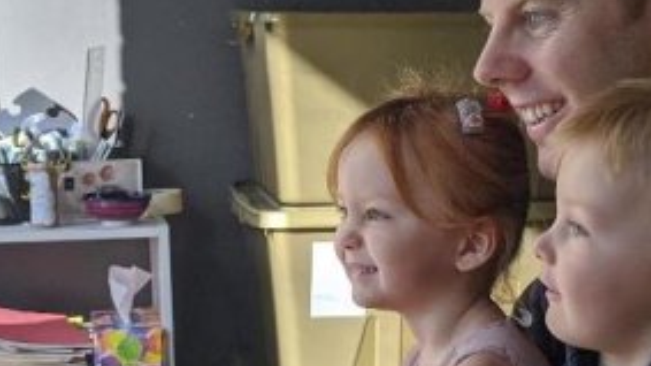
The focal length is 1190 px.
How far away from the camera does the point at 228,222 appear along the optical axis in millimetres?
2990

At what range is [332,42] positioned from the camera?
2.58 meters

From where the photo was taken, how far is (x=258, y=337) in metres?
2.99

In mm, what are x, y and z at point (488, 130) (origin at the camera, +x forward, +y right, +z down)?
(1358, 180, -59)

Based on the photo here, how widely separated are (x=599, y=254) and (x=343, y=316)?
5.55 ft

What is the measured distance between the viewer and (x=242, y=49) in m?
2.87

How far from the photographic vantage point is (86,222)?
2557 millimetres

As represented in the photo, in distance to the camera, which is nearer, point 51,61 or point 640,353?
point 640,353

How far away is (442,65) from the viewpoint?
8.56 ft

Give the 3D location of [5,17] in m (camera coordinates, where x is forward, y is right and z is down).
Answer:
(2.84, -0.77, -0.40)

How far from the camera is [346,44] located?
259 centimetres

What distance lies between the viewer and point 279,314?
8.62ft

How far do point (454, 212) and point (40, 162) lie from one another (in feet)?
4.72

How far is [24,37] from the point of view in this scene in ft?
9.34

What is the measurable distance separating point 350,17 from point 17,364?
1.03 metres

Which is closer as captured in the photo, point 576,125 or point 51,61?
point 576,125

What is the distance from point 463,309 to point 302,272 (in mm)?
1252

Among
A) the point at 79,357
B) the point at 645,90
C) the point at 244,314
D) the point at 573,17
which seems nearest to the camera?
the point at 645,90

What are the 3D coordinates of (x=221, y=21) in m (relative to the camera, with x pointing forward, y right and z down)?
(2.93, -0.26, -0.40)

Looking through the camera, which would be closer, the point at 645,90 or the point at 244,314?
the point at 645,90

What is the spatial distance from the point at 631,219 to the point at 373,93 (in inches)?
67.4

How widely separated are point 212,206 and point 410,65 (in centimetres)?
66

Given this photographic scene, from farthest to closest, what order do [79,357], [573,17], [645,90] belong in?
[79,357] → [573,17] → [645,90]
